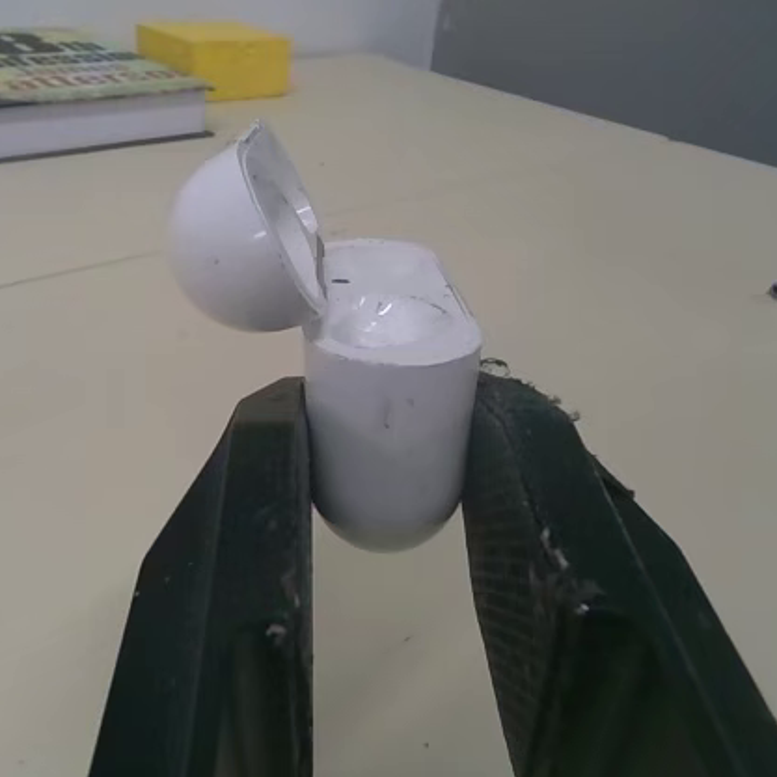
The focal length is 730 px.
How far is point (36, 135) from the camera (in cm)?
42.6
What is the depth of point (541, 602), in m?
0.063
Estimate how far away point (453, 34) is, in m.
0.884
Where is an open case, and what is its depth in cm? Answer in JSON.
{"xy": [371, 360], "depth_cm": 7.6}
